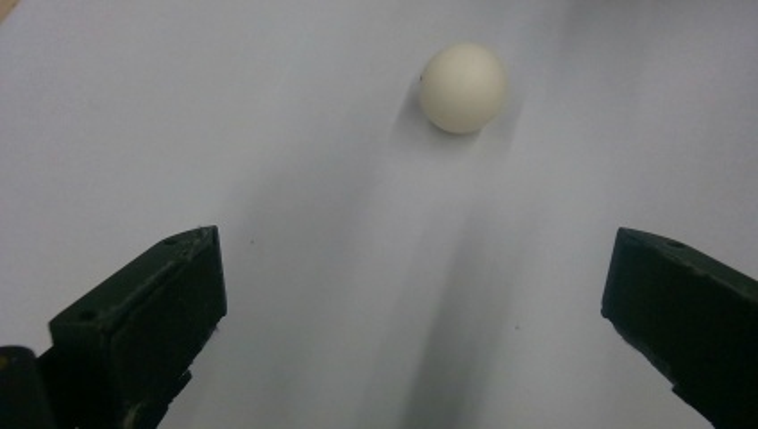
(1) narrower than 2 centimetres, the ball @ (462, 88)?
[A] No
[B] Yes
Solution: [A] No
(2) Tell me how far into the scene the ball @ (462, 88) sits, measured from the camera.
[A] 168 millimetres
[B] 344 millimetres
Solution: [A] 168 millimetres
